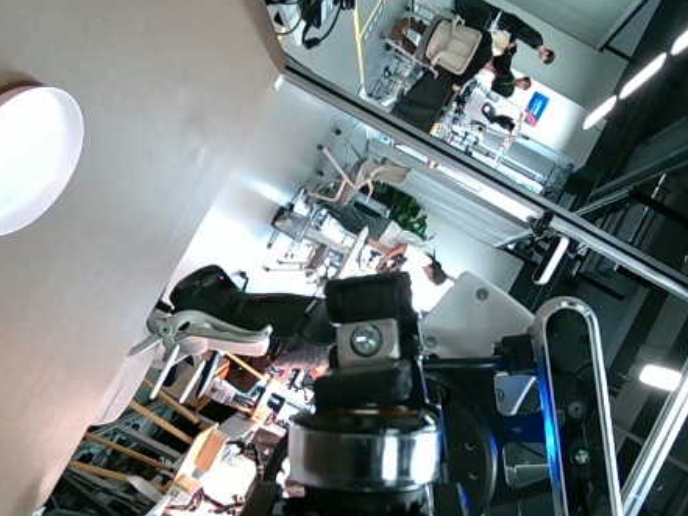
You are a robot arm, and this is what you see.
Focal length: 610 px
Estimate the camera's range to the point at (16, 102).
647 millimetres
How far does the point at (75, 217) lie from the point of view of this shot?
897 millimetres
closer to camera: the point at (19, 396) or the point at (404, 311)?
the point at (404, 311)
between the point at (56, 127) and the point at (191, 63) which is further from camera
the point at (191, 63)
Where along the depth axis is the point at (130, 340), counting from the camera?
1369 millimetres
